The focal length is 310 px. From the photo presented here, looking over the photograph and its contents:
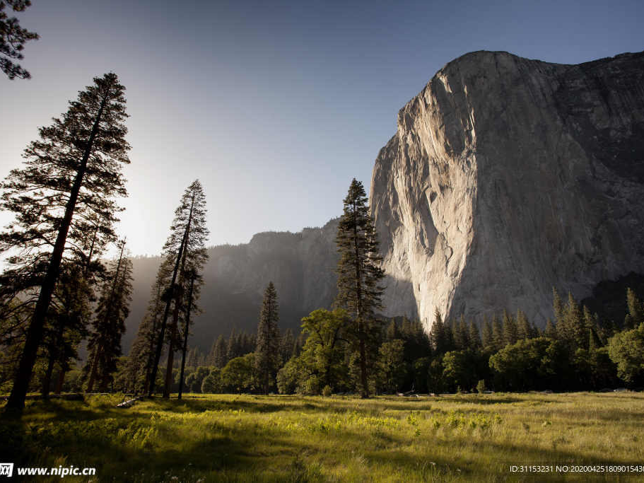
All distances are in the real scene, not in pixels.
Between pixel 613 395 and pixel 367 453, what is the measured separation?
110 ft

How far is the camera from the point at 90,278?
13305mm

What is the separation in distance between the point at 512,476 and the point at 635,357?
5897 cm

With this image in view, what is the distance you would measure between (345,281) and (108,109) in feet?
57.6

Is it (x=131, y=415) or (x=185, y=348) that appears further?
(x=185, y=348)

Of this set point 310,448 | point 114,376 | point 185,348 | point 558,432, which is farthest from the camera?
point 114,376

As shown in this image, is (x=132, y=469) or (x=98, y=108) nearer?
(x=132, y=469)

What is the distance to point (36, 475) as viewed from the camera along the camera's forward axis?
4239 mm

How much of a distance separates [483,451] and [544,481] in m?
1.63

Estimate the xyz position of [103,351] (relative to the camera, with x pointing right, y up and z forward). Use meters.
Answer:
(-19.70, -9.86, 26.88)

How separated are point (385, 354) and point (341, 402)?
4030cm

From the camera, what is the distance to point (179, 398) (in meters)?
19.4

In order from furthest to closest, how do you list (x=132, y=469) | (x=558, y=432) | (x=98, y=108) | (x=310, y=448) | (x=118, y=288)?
(x=118, y=288), (x=98, y=108), (x=558, y=432), (x=310, y=448), (x=132, y=469)

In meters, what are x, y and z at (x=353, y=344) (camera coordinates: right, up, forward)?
(2.30, -7.64, 23.15)

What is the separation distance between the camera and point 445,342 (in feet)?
235

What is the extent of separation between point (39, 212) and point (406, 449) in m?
15.5

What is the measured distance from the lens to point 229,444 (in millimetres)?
7110

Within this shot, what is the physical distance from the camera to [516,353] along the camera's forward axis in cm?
5524

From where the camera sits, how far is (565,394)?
28516 millimetres

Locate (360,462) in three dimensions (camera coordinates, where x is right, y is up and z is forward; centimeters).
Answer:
(63, -376, 529)

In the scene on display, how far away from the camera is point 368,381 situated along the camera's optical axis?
4297cm

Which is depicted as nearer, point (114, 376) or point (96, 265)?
point (96, 265)

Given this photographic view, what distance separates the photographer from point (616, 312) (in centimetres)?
8120
